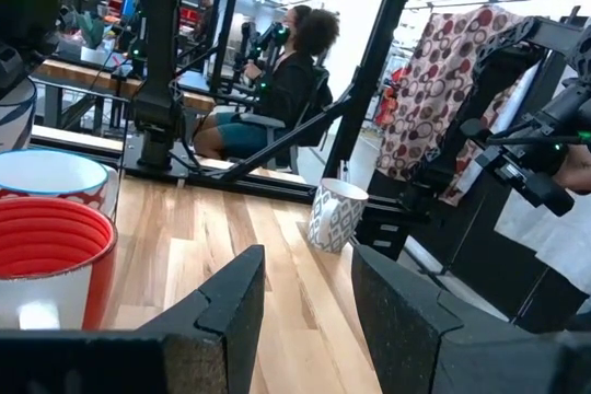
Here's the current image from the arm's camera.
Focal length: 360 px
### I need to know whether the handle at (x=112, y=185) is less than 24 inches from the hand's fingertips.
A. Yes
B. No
A. Yes

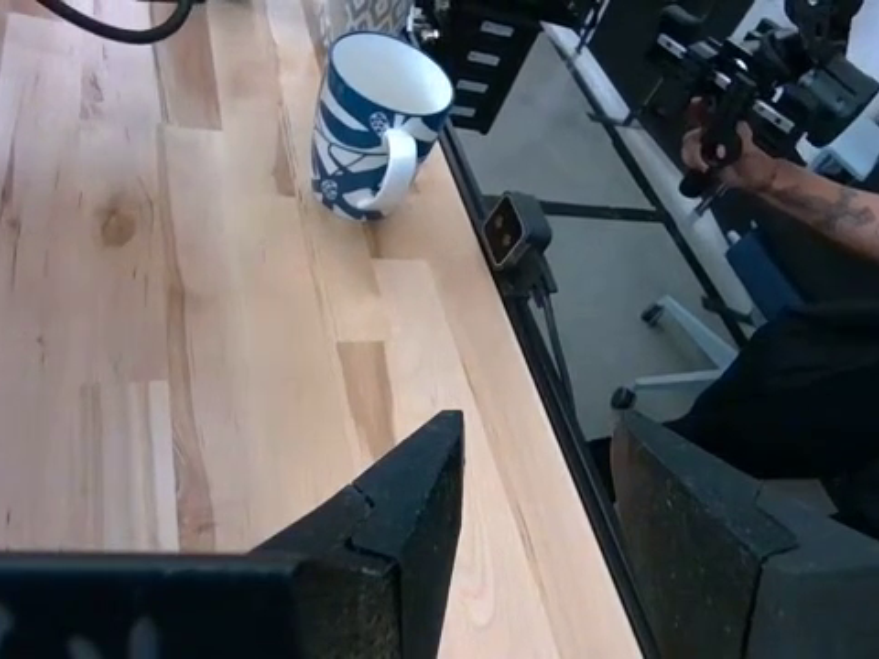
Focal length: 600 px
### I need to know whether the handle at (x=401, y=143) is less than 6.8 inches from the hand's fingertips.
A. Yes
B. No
B. No

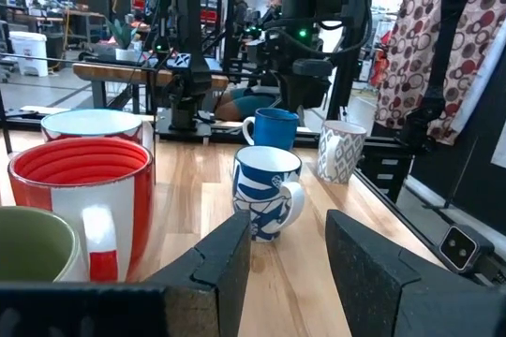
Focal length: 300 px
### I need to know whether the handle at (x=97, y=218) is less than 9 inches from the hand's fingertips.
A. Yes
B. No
A. Yes

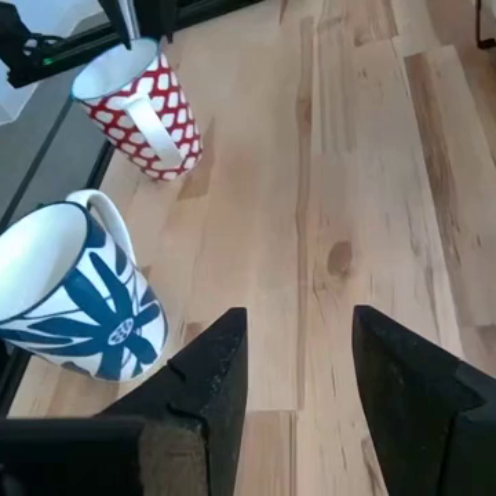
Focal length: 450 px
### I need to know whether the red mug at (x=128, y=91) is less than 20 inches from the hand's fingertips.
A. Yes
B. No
A. Yes

